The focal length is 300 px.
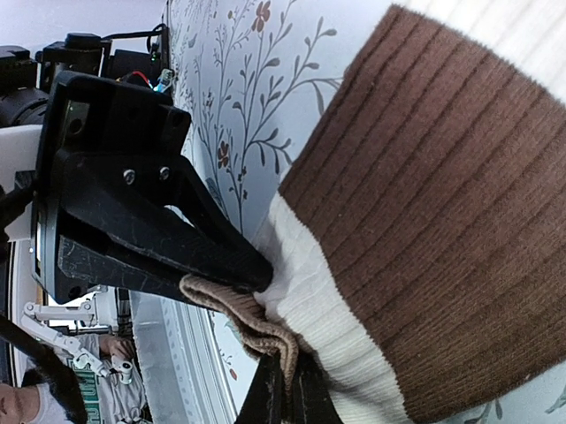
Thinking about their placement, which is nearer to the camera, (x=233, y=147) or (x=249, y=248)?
(x=249, y=248)

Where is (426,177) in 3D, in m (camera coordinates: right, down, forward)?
(0.032, -0.007, 0.063)

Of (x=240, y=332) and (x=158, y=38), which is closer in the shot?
(x=240, y=332)

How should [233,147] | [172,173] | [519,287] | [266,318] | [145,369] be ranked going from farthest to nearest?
[145,369] > [233,147] > [172,173] > [266,318] > [519,287]

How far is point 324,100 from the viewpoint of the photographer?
9.4 centimetres

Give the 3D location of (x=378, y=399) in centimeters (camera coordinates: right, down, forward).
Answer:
(2.5, 5.1, 6.7)

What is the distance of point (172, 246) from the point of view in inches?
3.57

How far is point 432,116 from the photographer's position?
0.062 metres

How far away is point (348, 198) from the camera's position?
0.267 ft

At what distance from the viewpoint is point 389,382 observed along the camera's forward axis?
0.065m

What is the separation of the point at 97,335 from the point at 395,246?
1039 millimetres

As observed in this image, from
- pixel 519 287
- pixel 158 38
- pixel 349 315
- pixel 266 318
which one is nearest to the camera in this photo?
pixel 519 287

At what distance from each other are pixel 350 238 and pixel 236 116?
97mm

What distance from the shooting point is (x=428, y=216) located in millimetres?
62

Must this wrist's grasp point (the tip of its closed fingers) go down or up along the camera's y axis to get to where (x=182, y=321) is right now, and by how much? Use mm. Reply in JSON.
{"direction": "down", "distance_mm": 37}

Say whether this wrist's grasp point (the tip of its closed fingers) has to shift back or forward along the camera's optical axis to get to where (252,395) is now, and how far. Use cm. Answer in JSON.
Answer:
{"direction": "back", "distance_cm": 2.6}

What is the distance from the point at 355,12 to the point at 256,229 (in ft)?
0.301

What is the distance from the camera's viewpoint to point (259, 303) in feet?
0.329

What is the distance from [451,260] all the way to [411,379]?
0.031 meters

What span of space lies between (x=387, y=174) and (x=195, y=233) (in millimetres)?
63

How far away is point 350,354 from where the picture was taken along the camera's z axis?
0.074 metres

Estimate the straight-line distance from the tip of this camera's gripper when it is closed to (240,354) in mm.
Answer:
56

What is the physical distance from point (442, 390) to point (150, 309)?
1.201 ft

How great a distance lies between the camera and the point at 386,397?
6.5 cm

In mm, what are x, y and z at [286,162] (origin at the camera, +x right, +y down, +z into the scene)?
(1, -18, 111)

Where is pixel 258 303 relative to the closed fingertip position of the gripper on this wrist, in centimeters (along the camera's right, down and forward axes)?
(-1.0, -2.0, 0.7)

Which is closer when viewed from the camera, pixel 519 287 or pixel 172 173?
pixel 519 287
